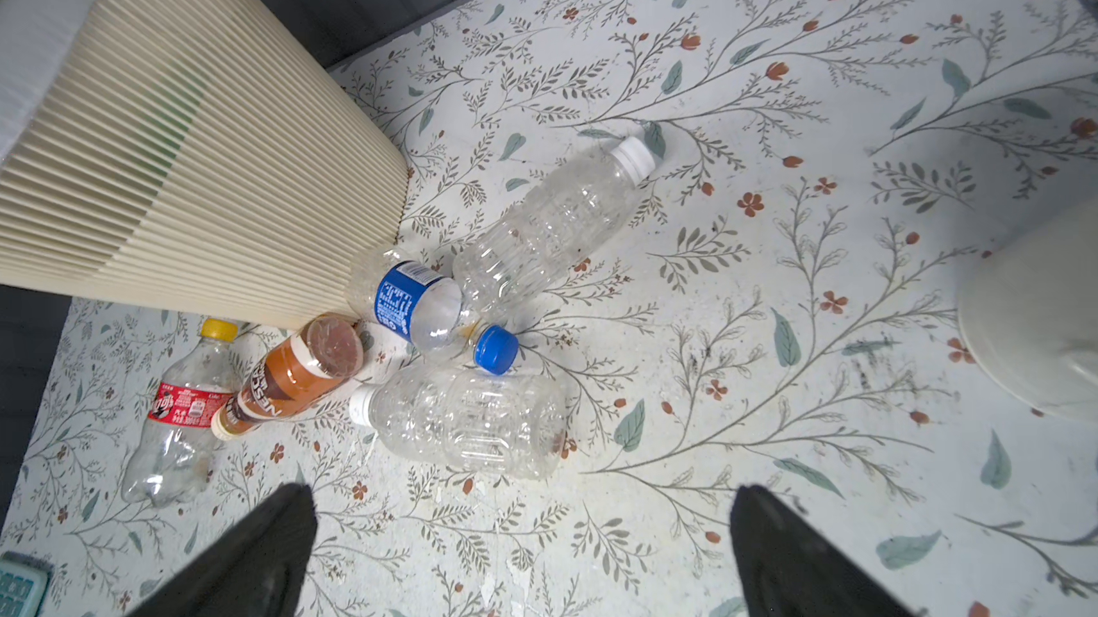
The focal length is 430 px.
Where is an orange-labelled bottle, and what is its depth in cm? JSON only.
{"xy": [312, 361], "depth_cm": 33.9}
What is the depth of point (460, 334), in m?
0.314
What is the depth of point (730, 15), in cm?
35.8
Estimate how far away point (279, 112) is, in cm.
30.1
